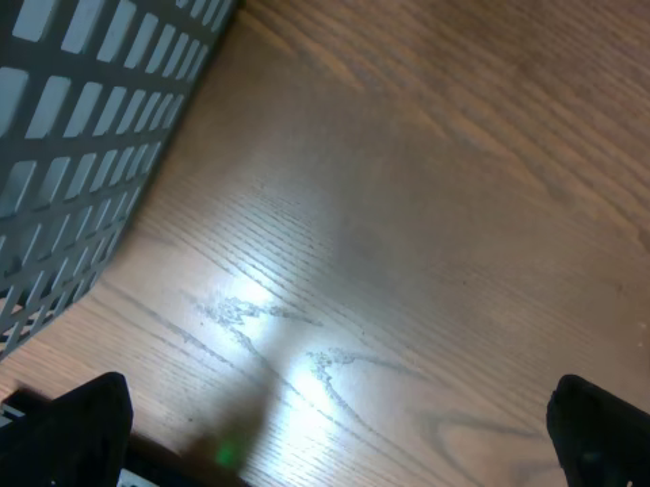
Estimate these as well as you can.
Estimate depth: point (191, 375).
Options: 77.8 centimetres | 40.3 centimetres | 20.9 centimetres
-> 40.3 centimetres
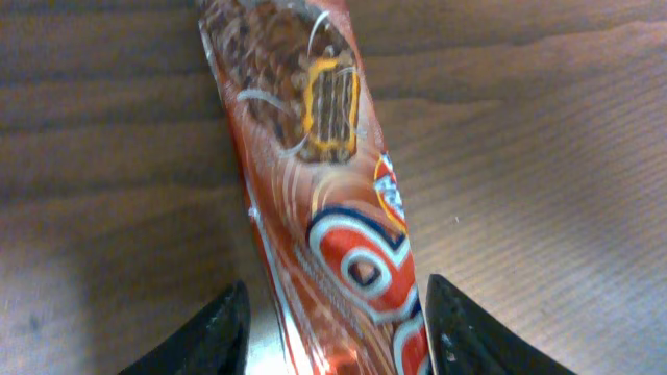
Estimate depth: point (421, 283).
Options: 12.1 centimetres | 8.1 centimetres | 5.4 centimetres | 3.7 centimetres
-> 12.1 centimetres
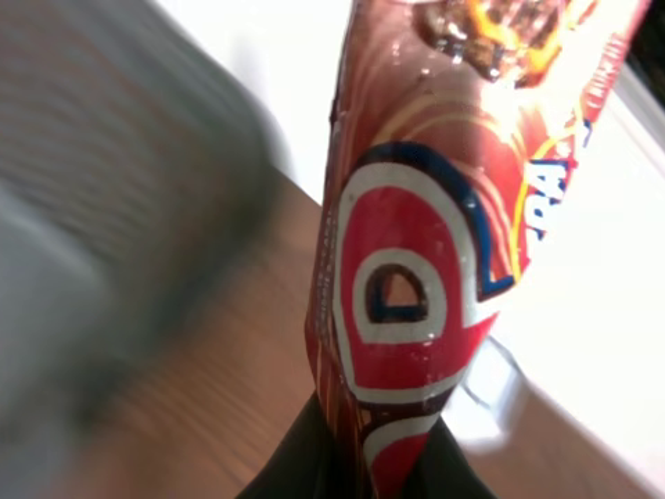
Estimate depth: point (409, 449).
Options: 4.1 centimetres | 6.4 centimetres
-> 6.4 centimetres
